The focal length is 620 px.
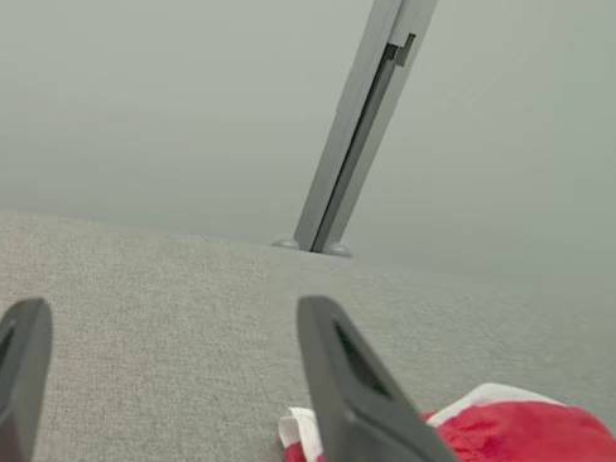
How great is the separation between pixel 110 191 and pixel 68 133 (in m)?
0.083

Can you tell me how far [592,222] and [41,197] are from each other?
0.715m

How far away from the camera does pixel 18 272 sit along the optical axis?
322 mm

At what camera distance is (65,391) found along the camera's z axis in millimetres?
248

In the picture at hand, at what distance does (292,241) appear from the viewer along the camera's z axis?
797mm

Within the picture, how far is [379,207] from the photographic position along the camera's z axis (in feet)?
2.691

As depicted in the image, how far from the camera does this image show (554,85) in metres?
0.793

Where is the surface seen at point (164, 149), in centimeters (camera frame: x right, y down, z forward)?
(-16.3, -9.3, 69.5)

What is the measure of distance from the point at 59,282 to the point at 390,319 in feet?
0.664

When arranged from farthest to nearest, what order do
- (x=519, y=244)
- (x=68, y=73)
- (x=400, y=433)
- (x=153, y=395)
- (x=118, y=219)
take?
(x=519, y=244) → (x=118, y=219) → (x=68, y=73) → (x=153, y=395) → (x=400, y=433)

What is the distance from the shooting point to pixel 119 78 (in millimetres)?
645

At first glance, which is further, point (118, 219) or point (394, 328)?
point (118, 219)

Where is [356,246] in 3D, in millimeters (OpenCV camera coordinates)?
(60, 22, 836)

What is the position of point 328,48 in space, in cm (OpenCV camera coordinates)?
(1.9, -19.6, 69.6)

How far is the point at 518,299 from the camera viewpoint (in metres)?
0.508

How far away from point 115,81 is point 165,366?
0.448 metres

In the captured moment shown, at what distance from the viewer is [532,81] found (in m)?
0.783

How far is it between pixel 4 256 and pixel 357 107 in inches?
19.43

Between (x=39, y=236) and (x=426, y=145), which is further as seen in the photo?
(x=426, y=145)

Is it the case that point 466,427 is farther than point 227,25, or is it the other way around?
point 227,25

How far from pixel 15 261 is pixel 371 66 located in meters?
0.498

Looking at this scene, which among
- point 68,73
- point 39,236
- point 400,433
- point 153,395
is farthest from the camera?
point 68,73

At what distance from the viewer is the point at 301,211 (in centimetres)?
78.4
